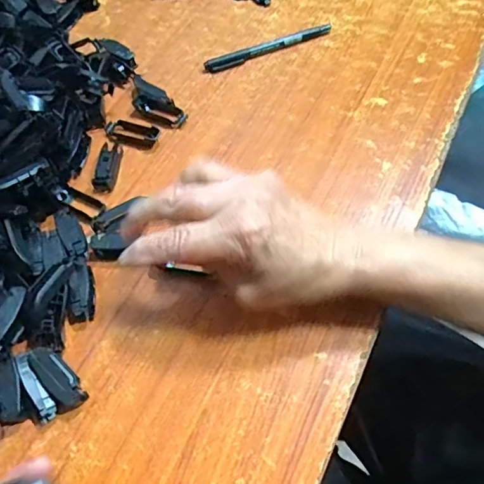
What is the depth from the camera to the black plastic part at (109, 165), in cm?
43.1
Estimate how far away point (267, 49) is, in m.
0.493
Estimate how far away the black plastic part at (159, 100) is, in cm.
46.4
